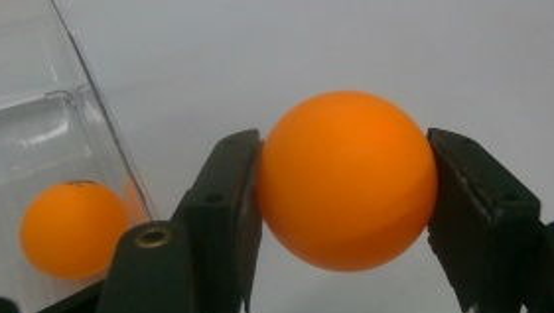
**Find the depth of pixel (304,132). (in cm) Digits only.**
8.4

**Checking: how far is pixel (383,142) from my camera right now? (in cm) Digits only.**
7.6

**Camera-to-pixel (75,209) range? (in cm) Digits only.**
17.0

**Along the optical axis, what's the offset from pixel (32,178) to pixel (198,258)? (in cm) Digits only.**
-14.3

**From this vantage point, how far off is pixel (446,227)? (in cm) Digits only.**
8.3

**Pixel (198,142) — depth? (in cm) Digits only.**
24.6

